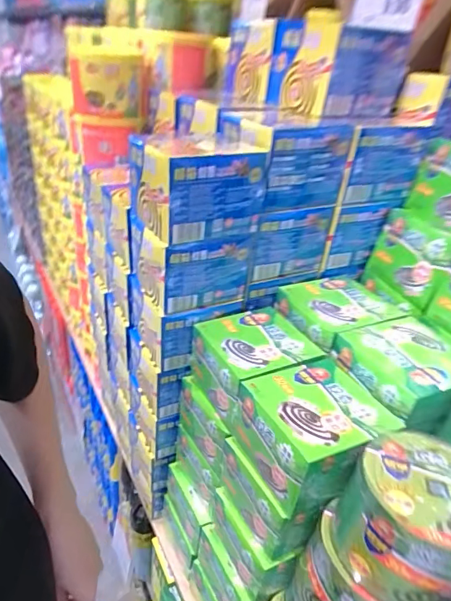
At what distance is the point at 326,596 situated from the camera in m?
0.416

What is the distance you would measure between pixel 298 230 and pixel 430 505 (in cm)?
40.7

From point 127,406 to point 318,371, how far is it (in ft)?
1.595

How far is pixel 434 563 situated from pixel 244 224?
0.434 metres

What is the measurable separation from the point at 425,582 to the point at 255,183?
1.542 feet

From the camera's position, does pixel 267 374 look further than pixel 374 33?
No

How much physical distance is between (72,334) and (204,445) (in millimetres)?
985

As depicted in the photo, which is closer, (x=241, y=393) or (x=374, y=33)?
(x=241, y=393)

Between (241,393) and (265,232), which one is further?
(265,232)

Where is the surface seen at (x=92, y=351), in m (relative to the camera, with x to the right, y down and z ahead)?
(-0.414, 0.168, 1.253)

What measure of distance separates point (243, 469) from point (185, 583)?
0.391m

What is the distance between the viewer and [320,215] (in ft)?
2.180

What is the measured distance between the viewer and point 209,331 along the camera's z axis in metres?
0.601

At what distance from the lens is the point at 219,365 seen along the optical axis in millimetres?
557

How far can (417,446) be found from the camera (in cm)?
43.3

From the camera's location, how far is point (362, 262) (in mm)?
748

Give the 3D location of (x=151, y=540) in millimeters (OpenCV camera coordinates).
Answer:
(-166, 540, 853)

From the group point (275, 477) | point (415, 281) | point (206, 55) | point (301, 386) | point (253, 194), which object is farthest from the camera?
point (206, 55)

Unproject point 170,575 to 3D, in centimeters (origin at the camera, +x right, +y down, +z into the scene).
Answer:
(-11.3, 57.0, 78.1)

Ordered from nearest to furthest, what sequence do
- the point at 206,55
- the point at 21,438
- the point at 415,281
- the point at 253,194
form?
the point at 21,438 < the point at 253,194 < the point at 415,281 < the point at 206,55

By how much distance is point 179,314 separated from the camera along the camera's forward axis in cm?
59.7

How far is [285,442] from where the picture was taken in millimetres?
437

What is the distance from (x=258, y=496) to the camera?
491 millimetres
